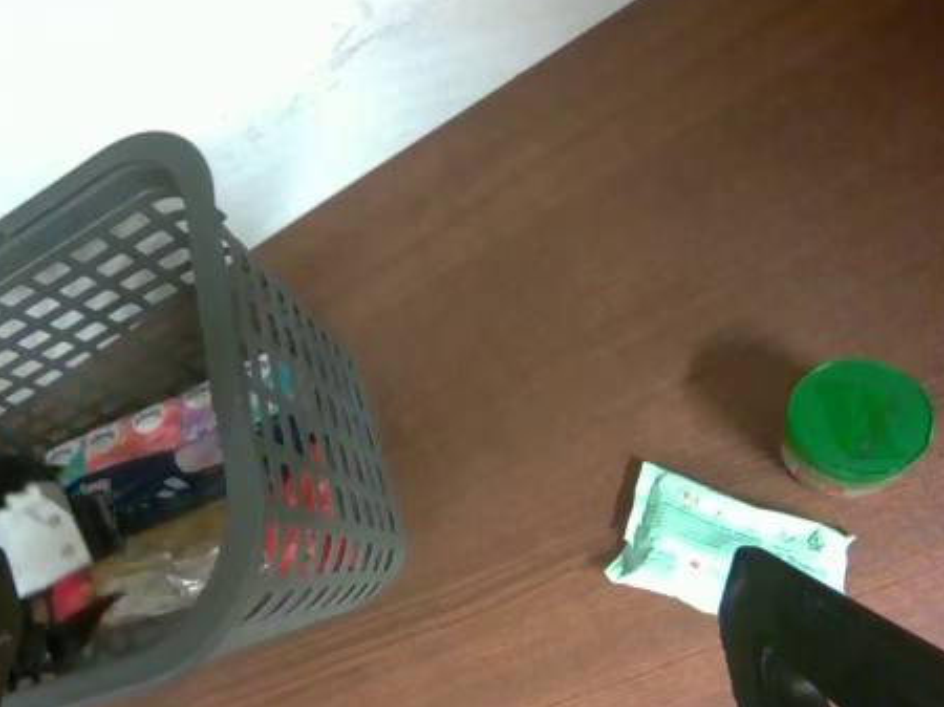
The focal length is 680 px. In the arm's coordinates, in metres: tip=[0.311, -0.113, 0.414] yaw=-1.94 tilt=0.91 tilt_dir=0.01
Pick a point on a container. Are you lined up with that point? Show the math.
Container: at (859, 412)
Where the gripper would land, going straight down: (651, 608)
Gap right in the picture ≈ 0.127 m
Gap up in the picture ≈ 0.098 m
Picture right, in the arm's axes = (cos(yaw), sin(yaw)) = (cos(-1.94), sin(-1.94)) = (-0.361, -0.933)
Picture up, in the arm's axes = (-sin(yaw), cos(yaw)) = (0.933, -0.361)
Move = gap right * picture right + gap up * picture up = 0.127 * (-0.361, -0.933) + 0.098 * (0.933, -0.361) = (0.046, -0.154) m
New position = tip + move = (0.311, -0.113) + (0.046, -0.154) = (0.357, -0.267) m
Distance to move = sqrt(0.046^2 + (-0.154)^2) = 0.161 m
Lined up (within 0.02 m)? 0.161 >= 0.02, so no
